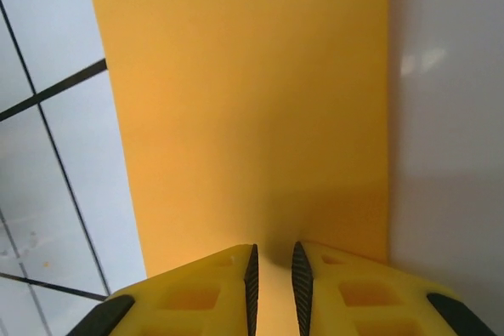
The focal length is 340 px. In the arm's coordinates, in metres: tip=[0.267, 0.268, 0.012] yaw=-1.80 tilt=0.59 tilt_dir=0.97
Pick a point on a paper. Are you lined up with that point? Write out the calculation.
Paper: at (247, 82)
Spot straight below the gripper: (281, 258)
Error right in the image ≈ -0.007 m
Error up in the image ≈ 0.050 m
Image right, in the arm's axes = (cos(yaw), sin(yaw)) = (cos(-1.80), sin(-1.80)) = (-0.227, -0.974)
Image up, in the arm's axes = (-sin(yaw), cos(yaw)) = (0.974, -0.227)
Move = error right × image right + error up × image up = -0.007 × (-0.227, -0.974) + 0.050 × (0.974, -0.227) = (0.050, -0.005) m
Goal = tip + move = (0.267, 0.268) + (0.050, -0.005) = (0.317, 0.263) m
Distance to move = √(0.050² + (-0.005)²) = 0.050 m
Lined up (within 0.02 m)? 0.050 ≥ 0.02, so no
